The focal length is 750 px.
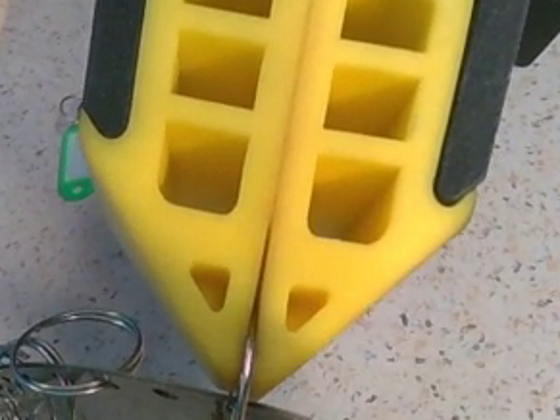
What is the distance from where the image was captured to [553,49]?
1.126 feet

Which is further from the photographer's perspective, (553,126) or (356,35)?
(553,126)

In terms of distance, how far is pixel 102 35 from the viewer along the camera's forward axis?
0.092 m

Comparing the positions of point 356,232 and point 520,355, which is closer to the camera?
point 356,232

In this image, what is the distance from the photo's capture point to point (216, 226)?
0.094 metres

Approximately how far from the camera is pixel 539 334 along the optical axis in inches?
10.69

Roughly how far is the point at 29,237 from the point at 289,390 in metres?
0.154

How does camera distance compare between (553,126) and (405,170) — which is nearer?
(405,170)

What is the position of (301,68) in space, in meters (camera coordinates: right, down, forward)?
(0.002, -0.017, 0.092)

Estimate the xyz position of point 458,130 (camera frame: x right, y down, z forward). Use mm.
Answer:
(22, -10, 94)

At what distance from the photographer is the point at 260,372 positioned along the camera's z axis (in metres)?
0.096

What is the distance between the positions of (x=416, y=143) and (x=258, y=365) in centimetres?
3.4

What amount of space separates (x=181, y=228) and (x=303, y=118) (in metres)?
0.020

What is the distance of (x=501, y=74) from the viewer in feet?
0.310

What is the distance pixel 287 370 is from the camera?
96 mm

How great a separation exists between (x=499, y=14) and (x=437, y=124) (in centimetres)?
1.5

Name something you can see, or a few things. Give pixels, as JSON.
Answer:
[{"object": "keyring", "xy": [149, 405]}]

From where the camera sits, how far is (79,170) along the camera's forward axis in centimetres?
36.9
